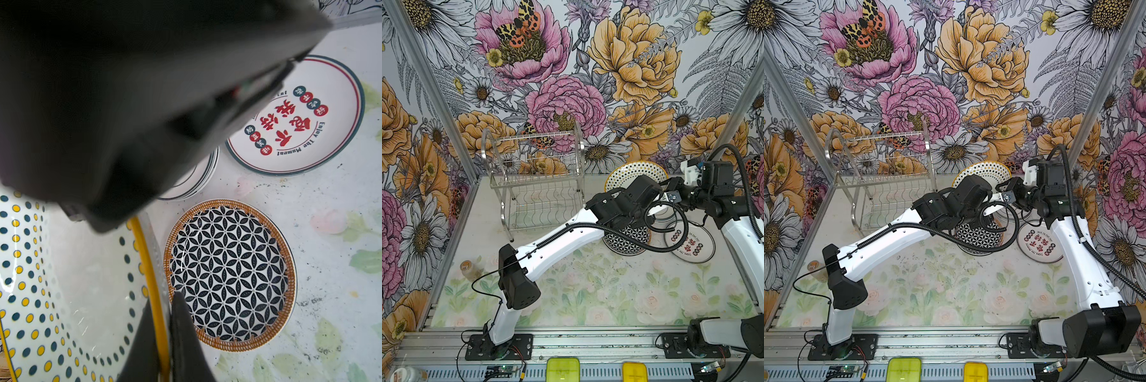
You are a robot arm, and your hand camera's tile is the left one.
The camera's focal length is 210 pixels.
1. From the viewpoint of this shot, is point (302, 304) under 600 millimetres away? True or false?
True.
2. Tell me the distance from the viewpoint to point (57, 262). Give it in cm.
Approx. 16.3 centimetres.
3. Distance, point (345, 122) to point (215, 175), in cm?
Approx. 20.9 centimetres.
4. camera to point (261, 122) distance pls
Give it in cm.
Approx. 40.2 centimetres.
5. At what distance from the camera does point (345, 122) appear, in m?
Approx. 0.335 metres.
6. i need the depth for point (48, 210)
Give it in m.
Approx. 0.163 metres.
